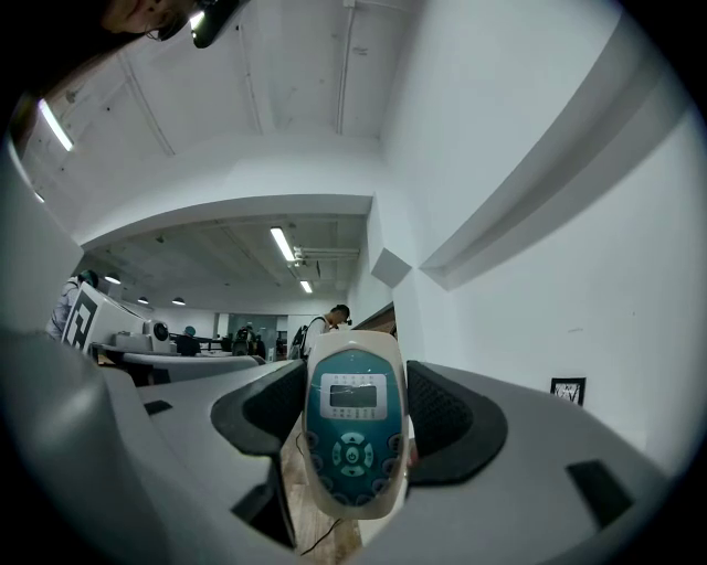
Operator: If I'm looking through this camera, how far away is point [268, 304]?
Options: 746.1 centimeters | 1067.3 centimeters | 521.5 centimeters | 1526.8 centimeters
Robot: 521.5 centimeters
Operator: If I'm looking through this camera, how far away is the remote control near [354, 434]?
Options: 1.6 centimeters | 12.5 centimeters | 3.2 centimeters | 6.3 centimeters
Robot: 6.3 centimeters
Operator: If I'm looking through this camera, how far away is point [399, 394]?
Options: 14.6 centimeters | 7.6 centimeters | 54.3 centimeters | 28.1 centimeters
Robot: 7.6 centimeters
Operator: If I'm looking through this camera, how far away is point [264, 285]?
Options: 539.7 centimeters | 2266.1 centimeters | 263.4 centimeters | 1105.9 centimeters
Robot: 539.7 centimeters
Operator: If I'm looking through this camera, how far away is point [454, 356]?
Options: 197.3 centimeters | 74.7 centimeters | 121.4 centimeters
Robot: 74.7 centimeters
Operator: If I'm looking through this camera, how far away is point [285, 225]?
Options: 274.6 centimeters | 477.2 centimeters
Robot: 274.6 centimeters
